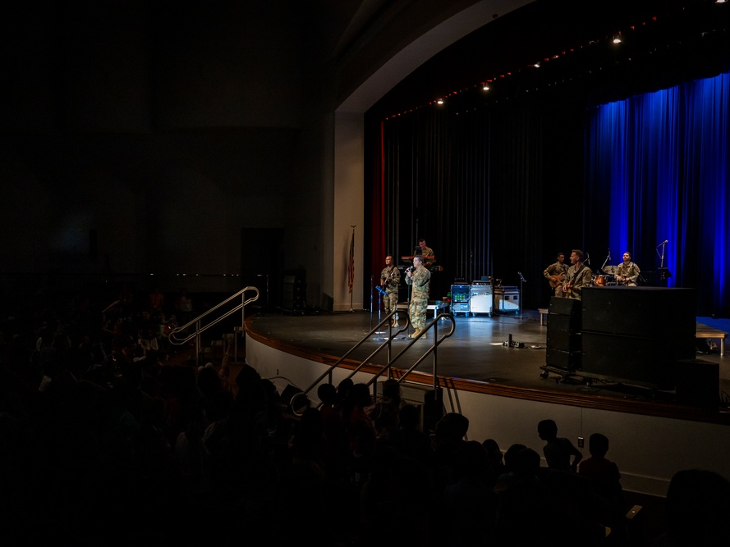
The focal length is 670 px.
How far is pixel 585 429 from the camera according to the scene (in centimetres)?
606

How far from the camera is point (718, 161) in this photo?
1292cm

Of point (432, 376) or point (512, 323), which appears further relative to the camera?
point (512, 323)

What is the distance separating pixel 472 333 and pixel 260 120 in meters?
8.40

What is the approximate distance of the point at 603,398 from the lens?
19.6 ft

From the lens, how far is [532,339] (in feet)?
35.5

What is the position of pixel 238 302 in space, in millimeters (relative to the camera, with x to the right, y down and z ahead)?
(-3189, 726, 17004)

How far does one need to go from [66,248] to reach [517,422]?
51.6ft

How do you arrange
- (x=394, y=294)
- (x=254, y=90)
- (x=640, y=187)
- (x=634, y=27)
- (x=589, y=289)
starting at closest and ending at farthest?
(x=589, y=289), (x=634, y=27), (x=394, y=294), (x=640, y=187), (x=254, y=90)

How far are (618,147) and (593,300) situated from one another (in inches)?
362

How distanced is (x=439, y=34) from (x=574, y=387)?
7.19 meters

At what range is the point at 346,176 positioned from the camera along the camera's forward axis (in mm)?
16024

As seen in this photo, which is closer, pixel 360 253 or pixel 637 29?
pixel 637 29

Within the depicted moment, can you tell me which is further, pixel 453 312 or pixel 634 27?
pixel 453 312

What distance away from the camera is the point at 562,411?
20.2 ft

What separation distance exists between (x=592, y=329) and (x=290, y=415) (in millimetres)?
3154

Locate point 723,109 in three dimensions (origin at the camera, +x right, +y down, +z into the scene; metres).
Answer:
(6.83, -3.13, 12.71)

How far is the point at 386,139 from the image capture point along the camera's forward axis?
16.1 metres

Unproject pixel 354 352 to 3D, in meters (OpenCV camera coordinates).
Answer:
(-0.14, 1.07, 9.08)

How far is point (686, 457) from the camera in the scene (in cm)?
551

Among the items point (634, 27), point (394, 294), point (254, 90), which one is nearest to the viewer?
point (634, 27)

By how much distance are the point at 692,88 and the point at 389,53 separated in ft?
20.0

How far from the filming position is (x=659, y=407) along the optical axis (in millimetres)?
5662
